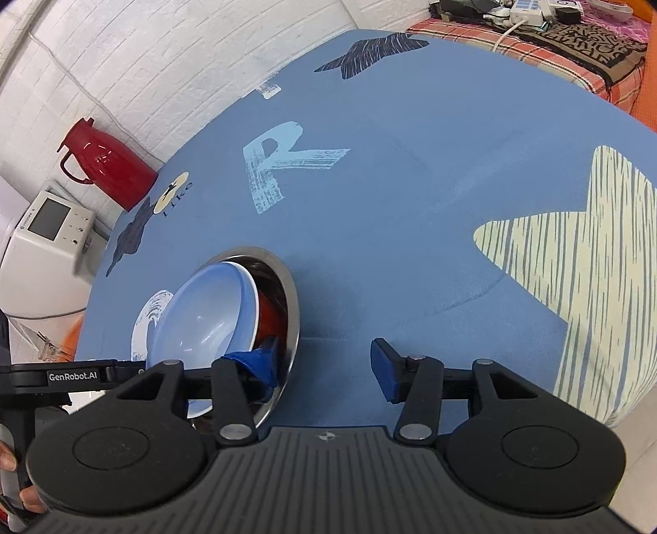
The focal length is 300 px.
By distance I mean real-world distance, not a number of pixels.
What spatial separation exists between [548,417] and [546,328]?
10.1cm

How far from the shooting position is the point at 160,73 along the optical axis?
0.59m

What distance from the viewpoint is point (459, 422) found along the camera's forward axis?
12.1 cm

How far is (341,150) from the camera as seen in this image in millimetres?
305

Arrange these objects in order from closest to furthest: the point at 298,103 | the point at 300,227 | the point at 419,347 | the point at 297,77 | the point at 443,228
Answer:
the point at 419,347, the point at 443,228, the point at 300,227, the point at 298,103, the point at 297,77

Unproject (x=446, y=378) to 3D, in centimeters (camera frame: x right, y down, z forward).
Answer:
(3.7, 3.5, 8.7)

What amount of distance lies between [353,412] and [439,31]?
0.82 metres

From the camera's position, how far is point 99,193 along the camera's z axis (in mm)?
740

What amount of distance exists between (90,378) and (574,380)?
0.896ft

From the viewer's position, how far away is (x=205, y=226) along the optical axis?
37.1cm

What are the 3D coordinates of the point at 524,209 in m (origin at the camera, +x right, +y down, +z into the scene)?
(0.129, -0.038, 0.170)

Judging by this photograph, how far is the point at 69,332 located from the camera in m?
0.74

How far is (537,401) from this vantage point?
0.06 m

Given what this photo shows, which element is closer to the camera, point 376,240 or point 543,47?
point 376,240

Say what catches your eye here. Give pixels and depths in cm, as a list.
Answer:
- red bowl (269, 318): 14.8 cm
- blue bowl (205, 316): 18.6 cm

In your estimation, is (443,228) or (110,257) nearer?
(443,228)

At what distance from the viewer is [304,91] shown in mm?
471

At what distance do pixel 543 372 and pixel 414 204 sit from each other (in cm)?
14.7
